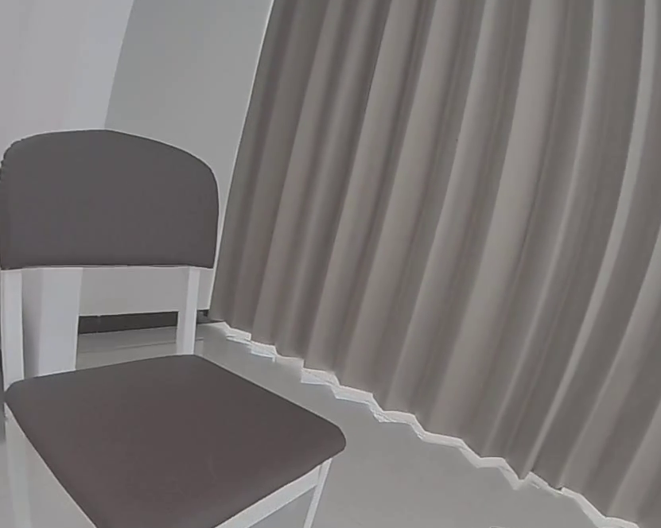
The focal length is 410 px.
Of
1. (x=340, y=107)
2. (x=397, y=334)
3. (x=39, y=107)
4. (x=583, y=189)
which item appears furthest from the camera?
(x=340, y=107)

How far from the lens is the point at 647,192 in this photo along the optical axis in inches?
50.34

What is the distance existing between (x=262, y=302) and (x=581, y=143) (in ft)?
5.342

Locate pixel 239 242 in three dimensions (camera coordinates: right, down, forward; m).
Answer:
(-0.509, -0.131, 2.321)

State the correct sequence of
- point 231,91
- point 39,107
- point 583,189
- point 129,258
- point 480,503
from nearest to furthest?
point 129,258 → point 39,107 → point 480,503 → point 583,189 → point 231,91

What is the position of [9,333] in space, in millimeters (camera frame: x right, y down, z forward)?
(-465, 85, 488)

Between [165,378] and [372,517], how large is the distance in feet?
2.502

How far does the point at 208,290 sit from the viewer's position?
7.704 feet

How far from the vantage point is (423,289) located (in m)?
1.664

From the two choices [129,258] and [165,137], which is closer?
[129,258]

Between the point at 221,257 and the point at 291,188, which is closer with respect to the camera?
the point at 291,188

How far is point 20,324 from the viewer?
1.641 ft

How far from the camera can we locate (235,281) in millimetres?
2319

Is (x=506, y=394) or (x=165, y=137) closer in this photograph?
(x=506, y=394)

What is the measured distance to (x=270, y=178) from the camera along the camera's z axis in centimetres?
221.2

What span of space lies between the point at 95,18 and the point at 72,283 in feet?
2.321

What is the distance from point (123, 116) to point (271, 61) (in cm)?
93.0

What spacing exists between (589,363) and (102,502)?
155.2 cm

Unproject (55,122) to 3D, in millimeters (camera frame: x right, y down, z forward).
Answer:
(-692, -393, 919)

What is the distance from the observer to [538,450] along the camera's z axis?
1.369 meters

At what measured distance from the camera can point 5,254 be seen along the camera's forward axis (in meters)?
0.450

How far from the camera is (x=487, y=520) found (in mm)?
1093

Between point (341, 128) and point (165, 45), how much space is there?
93.0 cm
